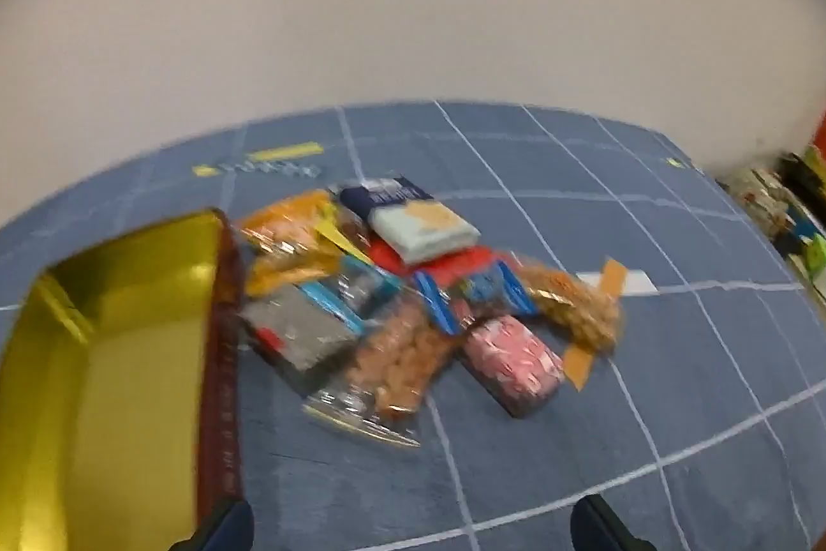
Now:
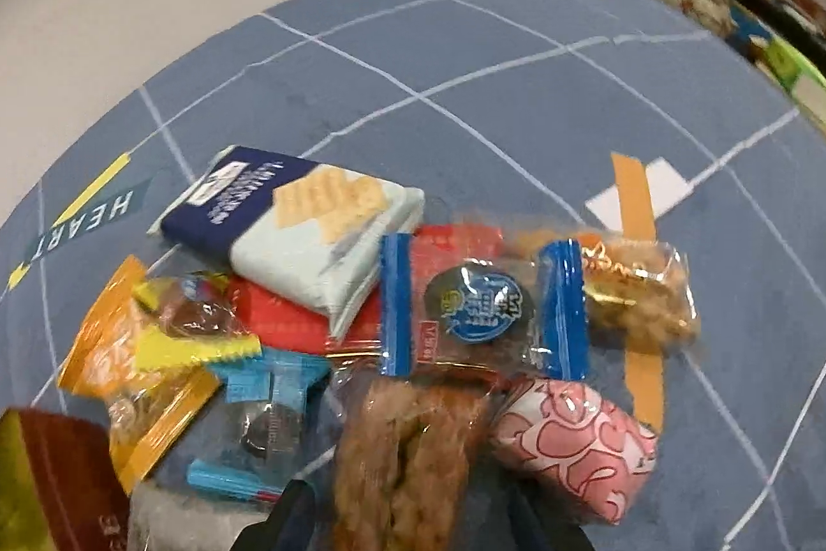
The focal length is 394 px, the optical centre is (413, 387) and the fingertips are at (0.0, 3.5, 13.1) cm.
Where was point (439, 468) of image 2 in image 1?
[434, 342]
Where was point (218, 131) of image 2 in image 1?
[386, 160]
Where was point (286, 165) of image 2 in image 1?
[420, 194]
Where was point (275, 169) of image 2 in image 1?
[413, 193]
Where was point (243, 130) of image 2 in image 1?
[402, 166]
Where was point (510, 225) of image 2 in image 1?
[525, 261]
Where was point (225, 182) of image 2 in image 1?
[387, 187]
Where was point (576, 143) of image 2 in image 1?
[589, 246]
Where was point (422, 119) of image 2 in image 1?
[503, 205]
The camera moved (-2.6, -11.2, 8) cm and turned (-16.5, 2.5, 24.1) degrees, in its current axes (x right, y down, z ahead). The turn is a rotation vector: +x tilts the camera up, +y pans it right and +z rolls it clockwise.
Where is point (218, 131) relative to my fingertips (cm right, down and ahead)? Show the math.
Same point in image 1: (386, 160)
Lens distortion: too large to triangulate
Estimated depth ≈ 17.5 cm
Right of the camera ≈ -11.5 cm
Down from the camera ≈ -15.1 cm
From the fingertips = (right, down, depth) − fingertips = (-11.5, -15.1, 17.5) − (0.0, 3.5, 13.1) = (-11.5, -18.6, 4.4) cm
Is that point where the fingertips would close? no
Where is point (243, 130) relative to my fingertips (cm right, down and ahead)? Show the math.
Same point in image 1: (402, 166)
Lens distortion: too large to triangulate
Estimated depth ≈ 17.2 cm
Right of the camera ≈ -9.6 cm
Down from the camera ≈ -14.5 cm
From the fingertips = (right, down, depth) − fingertips = (-9.6, -14.5, 17.2) − (0.0, 3.5, 13.1) = (-9.6, -18.0, 4.1) cm
Is that point where the fingertips would close? no
